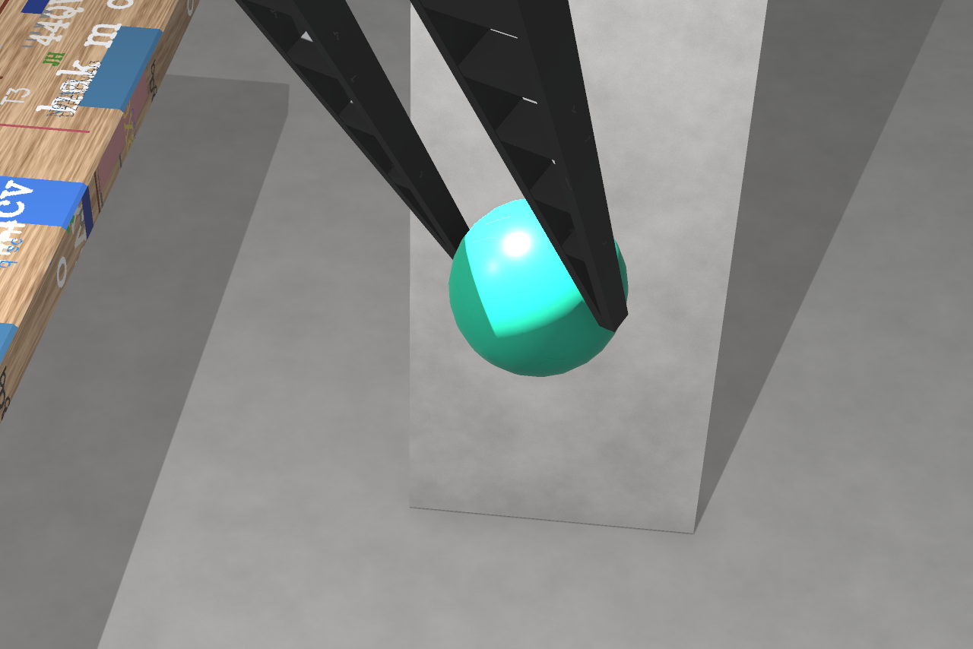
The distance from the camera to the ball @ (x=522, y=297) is thirty-nine centimetres.
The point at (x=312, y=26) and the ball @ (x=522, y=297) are seven centimetres apart.
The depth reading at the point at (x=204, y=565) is one hundred fifty-six centimetres.
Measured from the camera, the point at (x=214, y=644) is one hundred forty-nine centimetres away.
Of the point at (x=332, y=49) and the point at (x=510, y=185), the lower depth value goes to the point at (x=332, y=49).
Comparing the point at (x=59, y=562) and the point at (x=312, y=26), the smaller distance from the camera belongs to the point at (x=312, y=26).
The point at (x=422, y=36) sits one hundred thirty-two centimetres from the camera.
